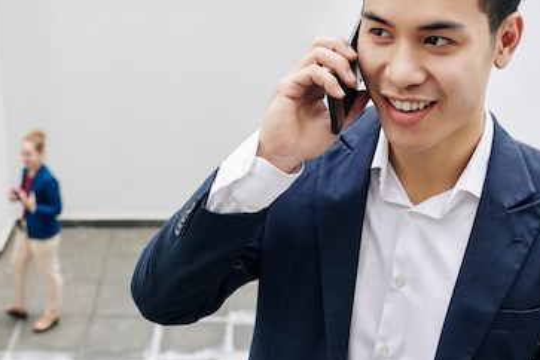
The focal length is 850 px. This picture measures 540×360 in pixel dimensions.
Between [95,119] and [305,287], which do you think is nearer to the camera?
[305,287]

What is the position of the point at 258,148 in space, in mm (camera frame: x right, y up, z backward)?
(-23, 59, -1583)

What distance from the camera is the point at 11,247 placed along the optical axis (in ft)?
31.5

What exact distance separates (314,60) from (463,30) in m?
0.27

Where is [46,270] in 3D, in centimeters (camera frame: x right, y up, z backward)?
(-197, -79, -737)

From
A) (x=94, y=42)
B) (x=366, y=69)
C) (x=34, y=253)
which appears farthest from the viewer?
(x=94, y=42)

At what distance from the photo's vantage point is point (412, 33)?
1468mm

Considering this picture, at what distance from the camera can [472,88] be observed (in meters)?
1.51

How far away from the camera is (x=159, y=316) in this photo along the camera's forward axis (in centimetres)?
172

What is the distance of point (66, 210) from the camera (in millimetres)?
10035

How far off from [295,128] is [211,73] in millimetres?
8120

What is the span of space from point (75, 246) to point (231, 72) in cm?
269

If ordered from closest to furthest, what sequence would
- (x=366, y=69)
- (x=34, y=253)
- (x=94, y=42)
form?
(x=366, y=69), (x=34, y=253), (x=94, y=42)

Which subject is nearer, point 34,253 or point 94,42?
point 34,253

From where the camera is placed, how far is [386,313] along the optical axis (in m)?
1.68

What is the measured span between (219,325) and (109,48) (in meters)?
3.40

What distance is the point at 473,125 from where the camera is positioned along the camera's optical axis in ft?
5.40

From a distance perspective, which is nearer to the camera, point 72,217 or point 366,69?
point 366,69

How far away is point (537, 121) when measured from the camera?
3.54 metres

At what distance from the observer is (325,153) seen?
1772mm

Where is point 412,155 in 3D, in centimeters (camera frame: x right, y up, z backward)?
(27, 5, -168)

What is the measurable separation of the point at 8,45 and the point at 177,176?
2.45 m

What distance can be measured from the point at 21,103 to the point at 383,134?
8.33 meters
